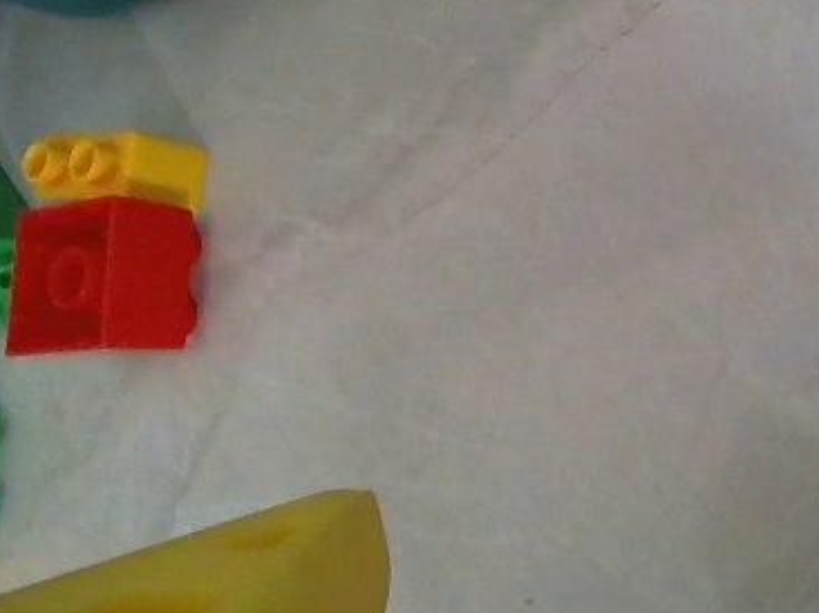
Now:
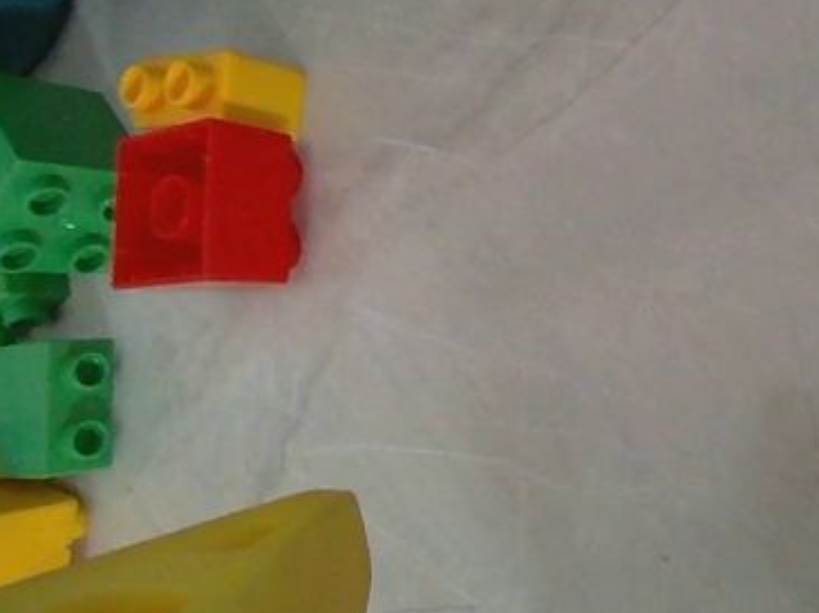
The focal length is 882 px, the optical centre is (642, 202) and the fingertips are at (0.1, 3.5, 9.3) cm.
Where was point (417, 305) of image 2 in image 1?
[308, 370]
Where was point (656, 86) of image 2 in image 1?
[529, 177]
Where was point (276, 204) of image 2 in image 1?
[175, 276]
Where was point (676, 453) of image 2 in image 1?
[542, 505]
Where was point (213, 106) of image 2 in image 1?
[117, 183]
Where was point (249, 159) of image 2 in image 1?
[150, 233]
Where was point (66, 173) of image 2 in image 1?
out of view
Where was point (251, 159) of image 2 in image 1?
[152, 234]
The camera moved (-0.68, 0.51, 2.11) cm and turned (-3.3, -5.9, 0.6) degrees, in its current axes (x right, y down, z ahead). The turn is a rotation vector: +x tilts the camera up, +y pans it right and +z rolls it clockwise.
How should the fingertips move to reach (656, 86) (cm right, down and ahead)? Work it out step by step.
In image 1: (529, 177)
Lens distortion: small
Without the rotation = (529, 177) rotated by (3.3, 5.9, -0.6) degrees = (620, 127)
Disparity in y = 127 - 86 = 41 px
Pixels from centre = 127 - 202 = -75 px
Depth = (focal length * move down - pixels from centre * move ahead) / disparity = (882 * 0.51 - (-75) * 2.11) / 41 = (449.82 - (-158.25)) / 41 = 608.07 / 41 = 14.8 cm
Right of the camera = (x - centre x) * depth / focal length = (656 - 642) * 14.8 / 882 = 0.2 cm
Down from the camera = (y - centre y) * depth / focal length = (86 - 202) * 14.8 / 882 = -1.9 cm
Offset = (right, down, depth) - fingertips = (0.2, -1.9, 14.8) - (0.1, 3.5, 9.3) = (0.1, -5.4, 5.5) cm
Between the fingers? no
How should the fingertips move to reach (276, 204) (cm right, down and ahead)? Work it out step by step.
In image 1: (175, 276)
Lens distortion: small
Without the rotation = (175, 276) rotated by (3.3, 5.9, -0.6) degrees = (287, 227)
Disparity in y = 227 - 204 = 23 px
Pixels from centre = 227 - 202 = 25 px
Depth = (focal length * move down - pixels from centre * move ahead) / disparity = (882 * 0.51 - 25 * 2.11) / 23 = (449.82 - 52.75) / 23 = 397.07 / 23 = 17.3 cm
Right of the camera = (x - centre x) * depth / focal length = (276 - 642) * 17.3 / 882 = -7.2 cm
Down from the camera = (y - centre y) * depth / focal length = (204 - 202) * 17.3 / 882 = 0.0 cm
Offset = (right, down, depth) - fingertips = (-7.2, 0.0, 17.3) - (0.1, 3.5, 9.3) = (-7.3, -3.5, 8.0) cm
Between the fingers? no
